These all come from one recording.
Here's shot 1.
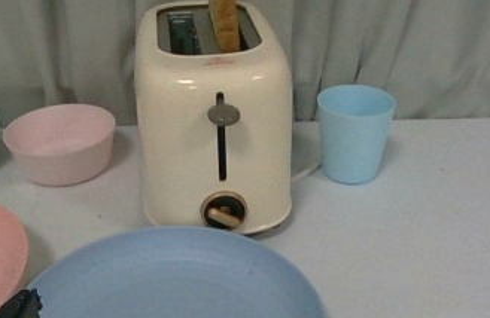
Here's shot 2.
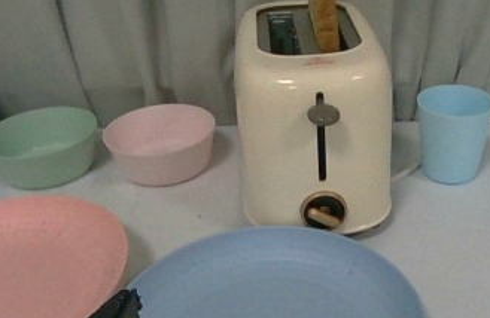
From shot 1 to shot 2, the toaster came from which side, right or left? left
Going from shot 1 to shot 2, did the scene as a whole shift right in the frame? yes
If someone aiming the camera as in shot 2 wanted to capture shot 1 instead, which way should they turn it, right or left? right
